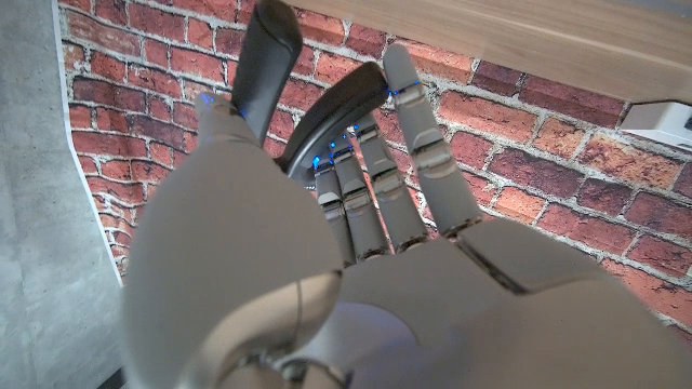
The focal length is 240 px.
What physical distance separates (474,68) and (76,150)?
1.092m

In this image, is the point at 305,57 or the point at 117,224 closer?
the point at 305,57

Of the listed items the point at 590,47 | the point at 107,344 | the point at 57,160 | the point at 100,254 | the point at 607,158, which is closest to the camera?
the point at 590,47

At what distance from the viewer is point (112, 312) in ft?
3.469

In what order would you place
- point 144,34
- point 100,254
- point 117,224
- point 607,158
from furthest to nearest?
1. point 100,254
2. point 117,224
3. point 144,34
4. point 607,158

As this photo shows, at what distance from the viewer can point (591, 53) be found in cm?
34.4

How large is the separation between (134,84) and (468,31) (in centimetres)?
89.3

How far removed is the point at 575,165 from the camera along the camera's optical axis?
500mm

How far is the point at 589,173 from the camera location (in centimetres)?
50.2

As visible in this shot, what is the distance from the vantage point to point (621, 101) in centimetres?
46.8

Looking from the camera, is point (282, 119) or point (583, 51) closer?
point (583, 51)

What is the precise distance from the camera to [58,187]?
29.85 inches

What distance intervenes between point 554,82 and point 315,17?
1.688 ft

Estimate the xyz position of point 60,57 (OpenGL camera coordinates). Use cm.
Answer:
(-78.5, 36.8, -67.4)

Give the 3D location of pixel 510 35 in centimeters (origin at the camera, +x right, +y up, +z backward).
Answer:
(26.1, 23.3, -36.8)

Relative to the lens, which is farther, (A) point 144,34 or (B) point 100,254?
(B) point 100,254

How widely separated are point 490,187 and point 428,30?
0.324 metres

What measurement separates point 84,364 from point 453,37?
167.6 centimetres

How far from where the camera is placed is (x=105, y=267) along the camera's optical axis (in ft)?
3.169

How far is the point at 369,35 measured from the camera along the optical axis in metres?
0.522

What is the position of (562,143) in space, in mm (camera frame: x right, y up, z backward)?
(452, 108, -490)

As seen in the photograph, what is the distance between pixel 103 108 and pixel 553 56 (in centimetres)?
110.1

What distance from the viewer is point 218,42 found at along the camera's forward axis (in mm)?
623
